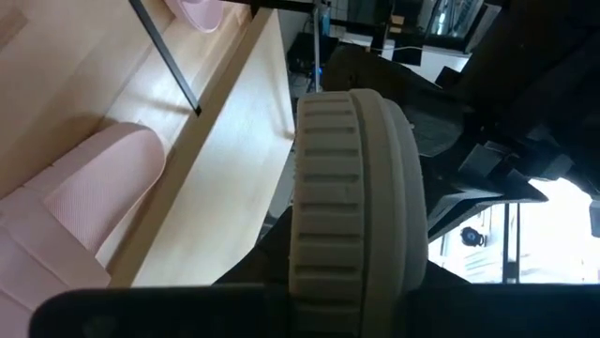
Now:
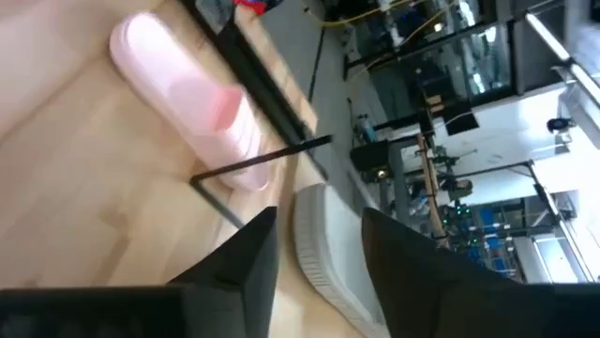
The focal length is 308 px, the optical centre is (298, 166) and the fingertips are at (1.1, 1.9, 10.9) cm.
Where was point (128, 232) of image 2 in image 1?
[27, 10]
